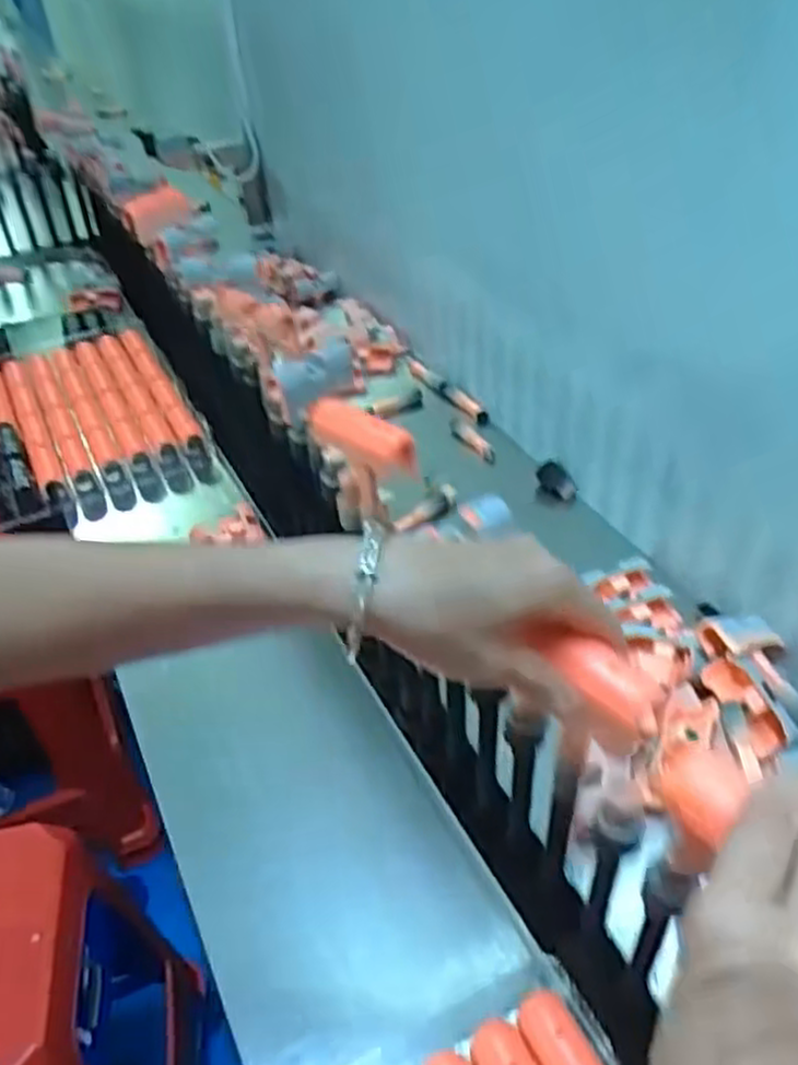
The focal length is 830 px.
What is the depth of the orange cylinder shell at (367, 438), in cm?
55.0
